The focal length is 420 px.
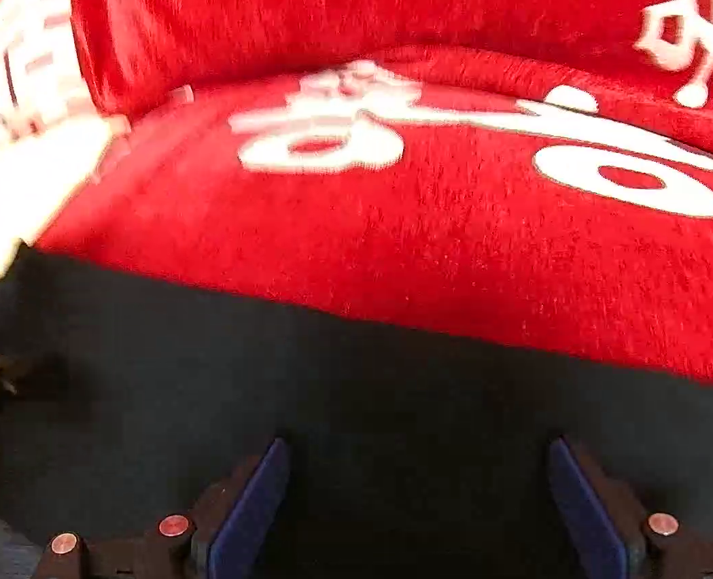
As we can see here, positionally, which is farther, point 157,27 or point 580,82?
point 157,27

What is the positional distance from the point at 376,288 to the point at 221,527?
125mm

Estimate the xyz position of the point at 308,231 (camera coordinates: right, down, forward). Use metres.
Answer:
(-0.025, -0.030, 0.218)

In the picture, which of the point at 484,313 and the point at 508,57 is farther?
the point at 508,57

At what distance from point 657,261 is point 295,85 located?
35.5 centimetres

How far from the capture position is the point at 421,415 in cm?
13.5

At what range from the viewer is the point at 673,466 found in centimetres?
10.6

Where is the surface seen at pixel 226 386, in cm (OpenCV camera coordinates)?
(-5.0, 3.6, 15.2)

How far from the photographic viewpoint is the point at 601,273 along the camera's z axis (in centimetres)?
16.8

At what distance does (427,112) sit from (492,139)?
0.06 meters

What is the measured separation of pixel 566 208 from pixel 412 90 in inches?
7.17

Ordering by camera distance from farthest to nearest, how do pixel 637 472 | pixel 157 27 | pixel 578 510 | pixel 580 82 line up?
pixel 157 27 → pixel 580 82 → pixel 637 472 → pixel 578 510

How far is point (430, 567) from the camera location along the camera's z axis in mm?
104

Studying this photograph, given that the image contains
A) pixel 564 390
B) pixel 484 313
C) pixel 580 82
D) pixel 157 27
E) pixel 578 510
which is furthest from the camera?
pixel 157 27

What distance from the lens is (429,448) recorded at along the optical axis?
12.8cm

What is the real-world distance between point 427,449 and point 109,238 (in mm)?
261

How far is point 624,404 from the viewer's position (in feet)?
0.41

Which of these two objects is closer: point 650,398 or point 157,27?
point 650,398

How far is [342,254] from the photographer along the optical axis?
201 mm

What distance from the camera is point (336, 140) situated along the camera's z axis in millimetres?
278

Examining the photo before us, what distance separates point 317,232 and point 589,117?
22.5 cm

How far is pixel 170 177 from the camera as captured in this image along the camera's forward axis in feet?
0.98

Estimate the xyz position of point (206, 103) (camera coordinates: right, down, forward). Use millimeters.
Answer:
(-164, -199, 396)
